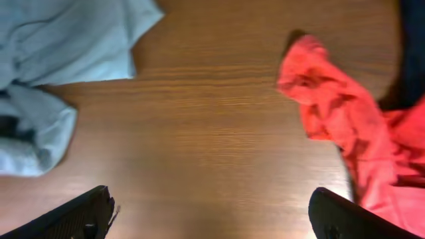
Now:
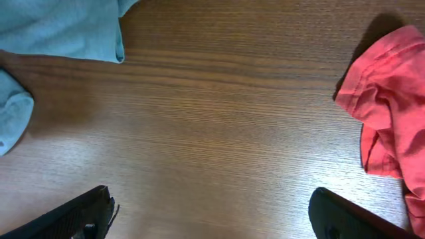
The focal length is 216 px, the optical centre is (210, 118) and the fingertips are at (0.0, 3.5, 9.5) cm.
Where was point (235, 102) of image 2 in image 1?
[209, 98]
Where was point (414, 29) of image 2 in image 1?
[311, 36]
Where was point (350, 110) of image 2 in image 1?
[287, 94]
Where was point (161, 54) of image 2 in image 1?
[157, 71]
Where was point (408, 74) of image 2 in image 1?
[315, 64]
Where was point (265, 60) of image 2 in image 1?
[225, 67]
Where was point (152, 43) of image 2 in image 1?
[150, 64]
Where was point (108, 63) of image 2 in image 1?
[123, 81]
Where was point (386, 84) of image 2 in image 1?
[305, 73]
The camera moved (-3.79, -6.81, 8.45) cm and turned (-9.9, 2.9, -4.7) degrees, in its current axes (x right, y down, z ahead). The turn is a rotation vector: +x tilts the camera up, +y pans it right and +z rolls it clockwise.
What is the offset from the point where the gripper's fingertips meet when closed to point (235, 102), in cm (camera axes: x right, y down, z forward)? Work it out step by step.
Same point in image 1: (209, 98)
Lens distortion: small
Corrected for the turn = (209, 98) rotated by (9.9, -2.9, 4.7) degrees = (201, 59)
Disparity in y = 59 − 102 = -43 px
Pixels from centre = 59 − 118 = -59 px
Depth = (focal length × move down − pixels from centre × move ahead) / disparity = (216 × (-6.81) − (-59) × 8.45) / (-43) = (-1470.96 − (-498.55)) / (-43) = -972.41 / (-43) = 22.6 cm
Right of the camera = (x − centre x) × depth / focal length = (235 − 210) × 22.6 / 216 = 2.6 cm
Down from the camera = (y − centre y) × depth / focal length = (102 − 118) × 22.6 / 216 = -1.7 cm
Offset = (right, down, depth) − fingertips = (2.6, -1.7, 22.6) − (0.0, 3.5, 9.5) = (2.6, -5.2, 13.1) cm
Would the fingertips close on that exact spot? no
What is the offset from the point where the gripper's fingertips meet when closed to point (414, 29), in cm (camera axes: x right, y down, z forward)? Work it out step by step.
Same point in image 1: (311, 36)
Lens distortion: small
Corrected for the turn = (311, 36) rotated by (9.9, -2.9, 4.7) degrees = (314, 2)
Disparity in x = 314 − 414 = -100 px
Pixels from centre = 314 − 210 = 104 px
Depth = (focal length × move right − pixels from centre × move ahead) / disparity = (216 × (-3.79) − 104 × 8.45) / (-100) = (-818.64 − 878.8) / (-100) = -1697.44 / (-100) = 17.0 cm
Right of the camera ≈ 16.2 cm
Down from the camera ≈ -7.1 cm
Offset = (right, down, depth) − fingertips = (16.2, -7.1, 17.0) − (0.0, 3.5, 9.5) = (16.2, -10.6, 7.5) cm
Would the fingertips close on that exact spot? no
